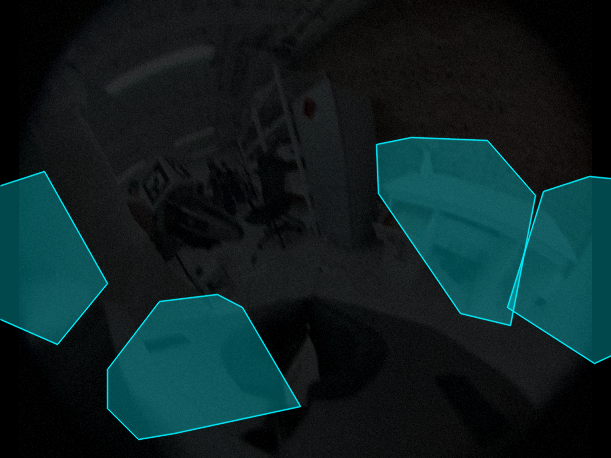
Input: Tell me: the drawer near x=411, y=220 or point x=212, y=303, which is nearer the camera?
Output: the drawer near x=411, y=220
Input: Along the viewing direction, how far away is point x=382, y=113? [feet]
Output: approximately 3.3 ft
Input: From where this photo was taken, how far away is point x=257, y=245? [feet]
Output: approximately 6.7 ft
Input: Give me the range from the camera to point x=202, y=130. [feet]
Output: approximately 11.1 ft
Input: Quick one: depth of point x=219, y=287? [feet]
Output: approximately 4.7 ft
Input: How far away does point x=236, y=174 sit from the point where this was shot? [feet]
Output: approximately 15.4 ft
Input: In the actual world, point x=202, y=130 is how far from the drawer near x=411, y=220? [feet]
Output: approximately 19.5 ft
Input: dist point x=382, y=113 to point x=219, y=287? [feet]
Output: approximately 8.8 ft
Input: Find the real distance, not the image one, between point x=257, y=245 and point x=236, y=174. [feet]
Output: approximately 13.1 ft
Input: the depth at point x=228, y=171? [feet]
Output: approximately 14.4 ft
